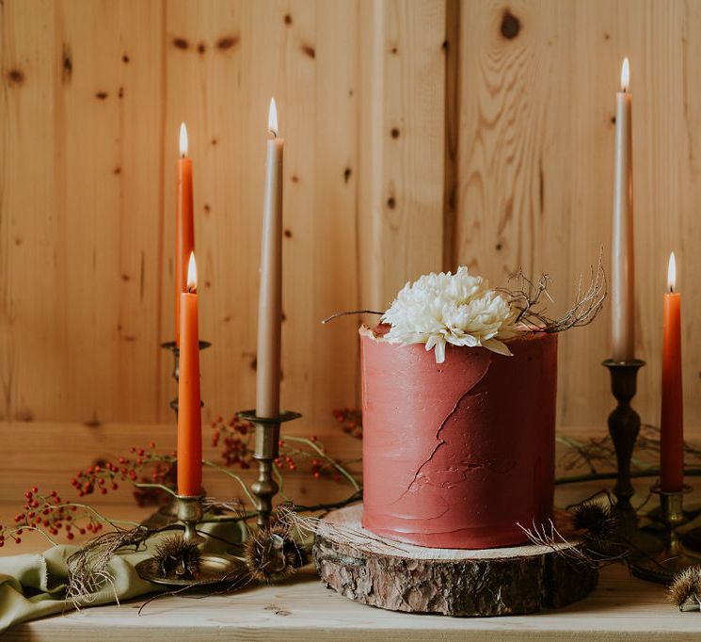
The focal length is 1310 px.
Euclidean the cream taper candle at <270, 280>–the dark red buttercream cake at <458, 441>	8.6 inches
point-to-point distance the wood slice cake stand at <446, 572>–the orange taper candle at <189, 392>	10.0 inches
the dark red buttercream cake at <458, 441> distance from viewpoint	41.1 inches
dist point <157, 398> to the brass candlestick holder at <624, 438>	18.9 inches
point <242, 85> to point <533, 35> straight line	11.7 inches
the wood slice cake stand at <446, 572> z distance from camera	40.3 inches
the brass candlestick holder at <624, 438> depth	46.4 inches
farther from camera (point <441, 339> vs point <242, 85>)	point <242, 85>
